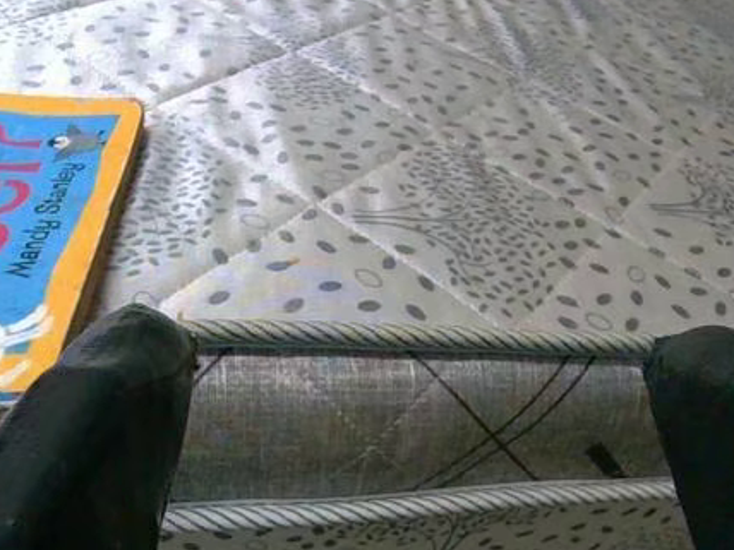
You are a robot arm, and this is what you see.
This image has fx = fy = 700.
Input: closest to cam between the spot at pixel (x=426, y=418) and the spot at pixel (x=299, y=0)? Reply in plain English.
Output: Between the spot at pixel (x=426, y=418) and the spot at pixel (x=299, y=0), the one that comes first in depth is the spot at pixel (x=426, y=418).
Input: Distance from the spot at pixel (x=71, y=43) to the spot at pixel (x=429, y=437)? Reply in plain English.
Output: The direct distance between the spot at pixel (x=429, y=437) and the spot at pixel (x=71, y=43) works out to 26.5 cm.
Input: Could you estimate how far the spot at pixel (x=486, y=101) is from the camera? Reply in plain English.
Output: By my estimate, the spot at pixel (x=486, y=101) is 39.6 cm from the camera.
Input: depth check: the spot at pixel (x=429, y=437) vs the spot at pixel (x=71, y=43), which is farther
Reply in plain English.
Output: Out of the spot at pixel (x=429, y=437) and the spot at pixel (x=71, y=43), the one further from the camera is the spot at pixel (x=71, y=43).
